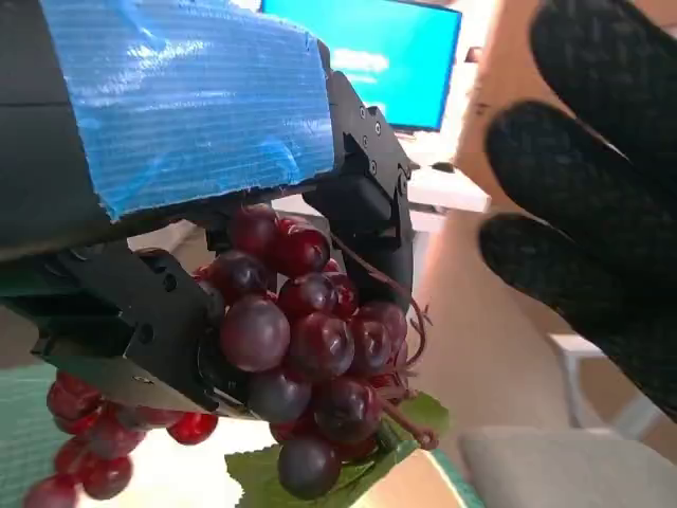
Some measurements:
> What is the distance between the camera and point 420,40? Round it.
45 inches
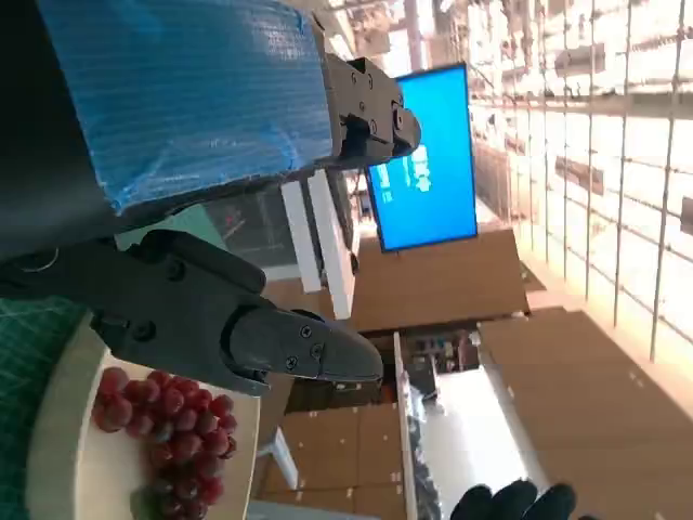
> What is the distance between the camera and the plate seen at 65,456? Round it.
8 inches
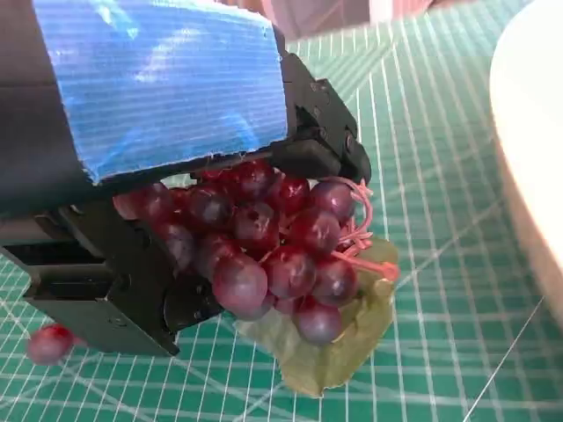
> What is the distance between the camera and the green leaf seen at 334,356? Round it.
5 inches
